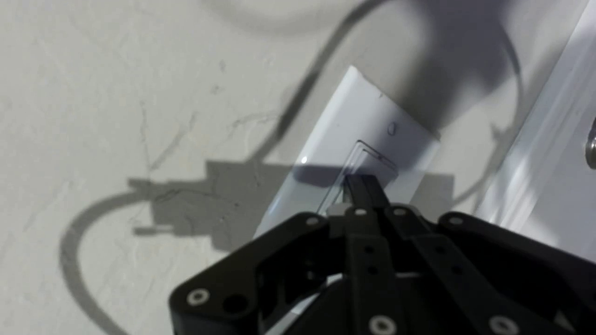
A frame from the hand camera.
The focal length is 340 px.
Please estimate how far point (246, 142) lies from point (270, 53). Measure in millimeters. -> 40 millimetres.
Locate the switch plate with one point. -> (345, 134)
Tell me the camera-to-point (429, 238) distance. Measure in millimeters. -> 104 millimetres.
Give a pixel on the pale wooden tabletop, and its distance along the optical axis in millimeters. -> I don't see any pale wooden tabletop in this image.
